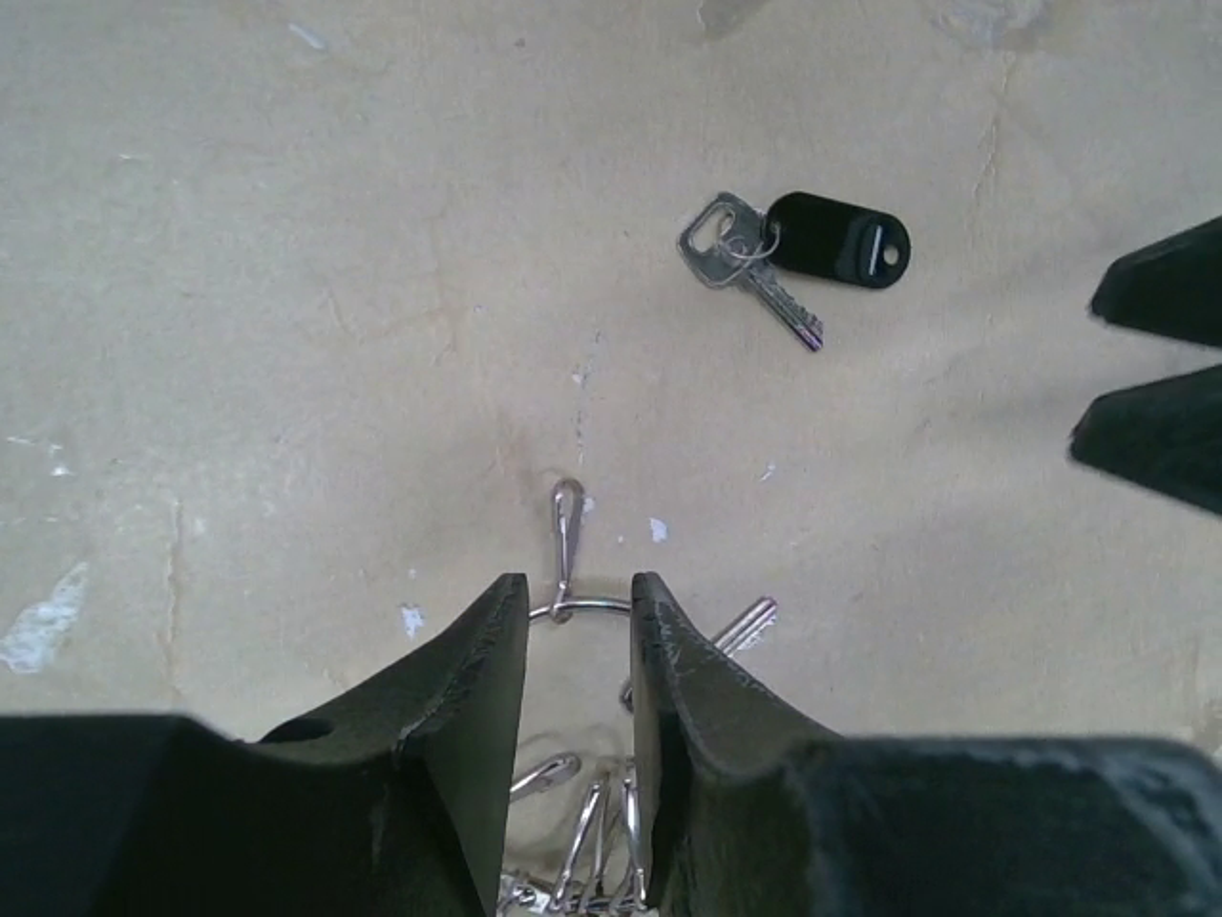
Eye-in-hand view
Question: Looking at the picture, what's the actual width of the black key tag @ (833,239)?
Answer: 0.9 inches

Question: Can you tell how far the black key tag @ (833,239) is from the camera?
Answer: 8.5 inches

Question: Can you tell how far the silver key @ (736,258) is from the camera?
Answer: 8.3 inches

